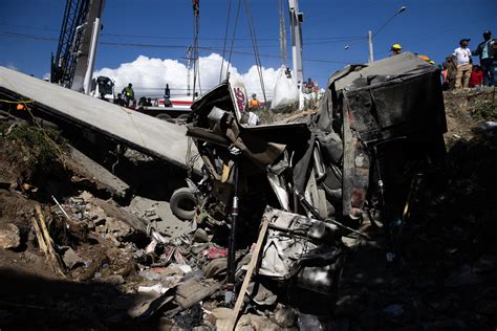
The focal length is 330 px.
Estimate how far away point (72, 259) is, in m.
4.066
